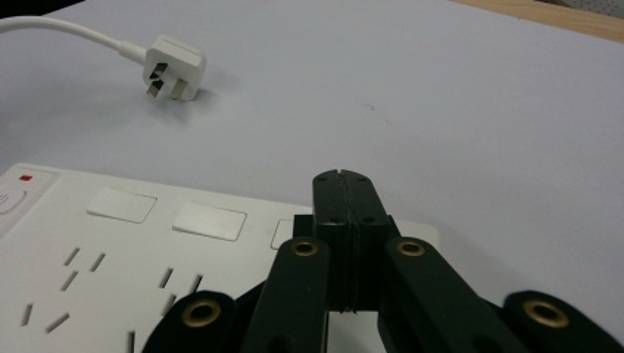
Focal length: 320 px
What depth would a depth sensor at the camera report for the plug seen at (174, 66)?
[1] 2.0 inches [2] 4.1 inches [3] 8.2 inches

[3]

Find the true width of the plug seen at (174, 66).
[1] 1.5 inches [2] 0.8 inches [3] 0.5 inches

[1]

